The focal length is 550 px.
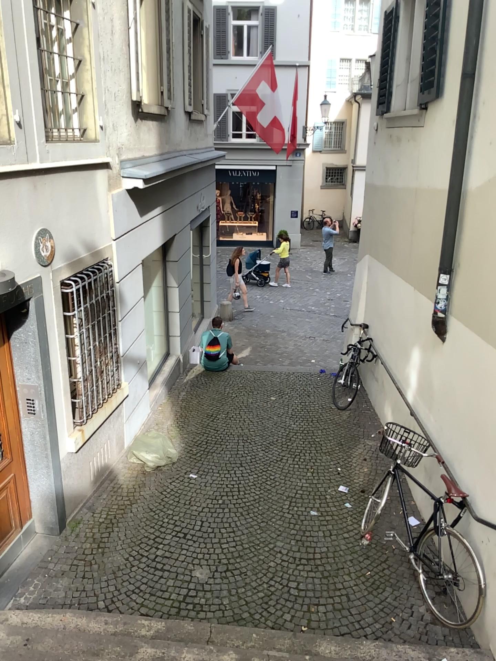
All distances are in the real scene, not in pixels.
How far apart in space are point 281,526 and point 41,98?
4.23m

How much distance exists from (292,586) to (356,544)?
0.81m

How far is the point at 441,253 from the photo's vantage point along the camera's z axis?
15.1 ft

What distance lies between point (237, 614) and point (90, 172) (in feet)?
12.1

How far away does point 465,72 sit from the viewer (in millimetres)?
4195

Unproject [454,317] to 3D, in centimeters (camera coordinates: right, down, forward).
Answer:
(173, -5, 457)

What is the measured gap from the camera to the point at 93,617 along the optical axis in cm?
380

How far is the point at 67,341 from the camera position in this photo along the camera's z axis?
4570 millimetres

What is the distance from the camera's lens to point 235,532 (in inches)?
193

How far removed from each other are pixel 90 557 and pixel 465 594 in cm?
294

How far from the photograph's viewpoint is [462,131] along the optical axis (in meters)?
4.24

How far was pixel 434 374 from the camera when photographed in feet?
15.8

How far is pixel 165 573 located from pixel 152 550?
33 cm

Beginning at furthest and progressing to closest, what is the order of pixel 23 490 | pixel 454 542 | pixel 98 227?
pixel 98 227 > pixel 23 490 > pixel 454 542

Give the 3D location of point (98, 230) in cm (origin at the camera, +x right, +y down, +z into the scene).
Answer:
(-134, -84, 495)

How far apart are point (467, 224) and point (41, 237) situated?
3272 millimetres

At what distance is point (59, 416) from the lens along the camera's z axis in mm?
4512

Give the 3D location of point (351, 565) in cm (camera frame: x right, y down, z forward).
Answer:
(86, 199, 451)

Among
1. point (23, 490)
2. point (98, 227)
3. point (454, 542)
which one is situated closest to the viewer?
point (454, 542)

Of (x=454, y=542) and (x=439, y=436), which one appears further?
(x=439, y=436)

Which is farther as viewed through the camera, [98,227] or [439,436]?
[98,227]

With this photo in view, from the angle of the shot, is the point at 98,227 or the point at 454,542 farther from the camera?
the point at 98,227

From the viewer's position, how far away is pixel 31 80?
3.71 meters
